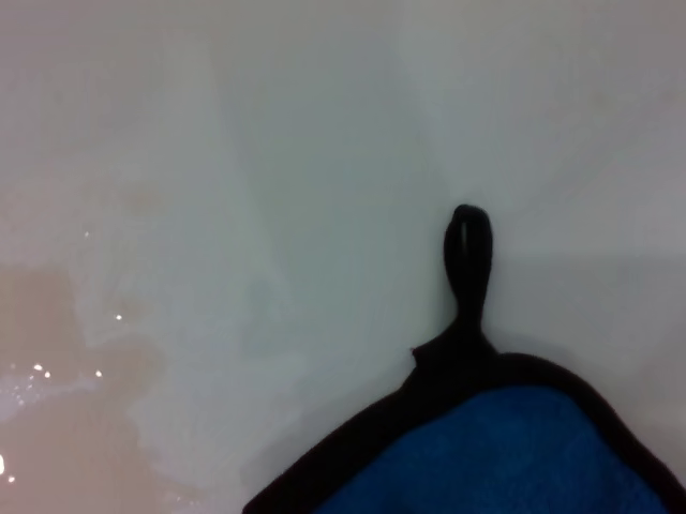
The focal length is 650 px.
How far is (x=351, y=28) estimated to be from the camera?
0.759 feet

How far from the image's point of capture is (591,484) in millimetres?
213

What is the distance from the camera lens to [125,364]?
8.44 inches

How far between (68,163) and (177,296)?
57 millimetres

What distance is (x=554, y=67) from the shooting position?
237 mm

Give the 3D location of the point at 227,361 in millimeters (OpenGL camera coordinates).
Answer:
(-41, -34, -217)

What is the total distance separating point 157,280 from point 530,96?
0.478 ft

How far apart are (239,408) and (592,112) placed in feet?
0.532

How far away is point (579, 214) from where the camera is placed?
0.758 feet

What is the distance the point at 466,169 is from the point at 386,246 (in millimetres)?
40

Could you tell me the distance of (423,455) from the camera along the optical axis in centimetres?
21.4

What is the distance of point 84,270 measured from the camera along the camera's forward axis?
0.215 meters

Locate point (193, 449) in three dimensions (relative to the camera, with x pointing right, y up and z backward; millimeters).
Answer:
(-51, -63, -214)

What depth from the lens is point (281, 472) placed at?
8.55 inches

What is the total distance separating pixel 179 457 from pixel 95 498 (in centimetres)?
2.9

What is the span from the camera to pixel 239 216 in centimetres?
22.2

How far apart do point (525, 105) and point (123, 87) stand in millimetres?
140

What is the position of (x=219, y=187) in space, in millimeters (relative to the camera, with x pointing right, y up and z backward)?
(-45, 24, -222)
